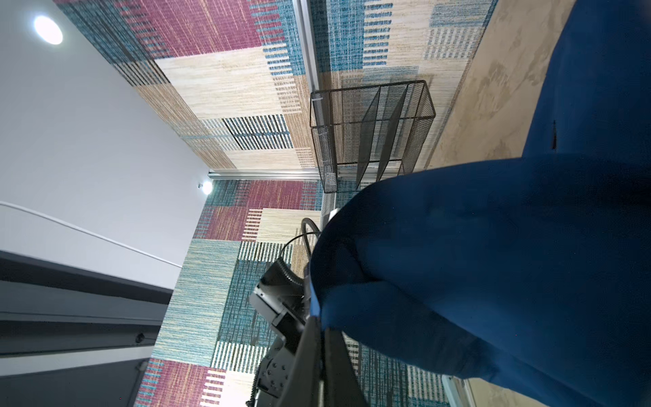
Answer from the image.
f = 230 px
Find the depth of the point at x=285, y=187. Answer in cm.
Roughly 101.1 centimetres
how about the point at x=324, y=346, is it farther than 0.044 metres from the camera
Yes
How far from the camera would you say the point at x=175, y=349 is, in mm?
Roughly 770 millimetres
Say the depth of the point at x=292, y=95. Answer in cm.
Roughly 69.2 centimetres
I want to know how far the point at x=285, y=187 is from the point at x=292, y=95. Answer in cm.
Roughly 40.8 centimetres
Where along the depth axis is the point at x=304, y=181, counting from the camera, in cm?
Roughly 101.6 centimetres
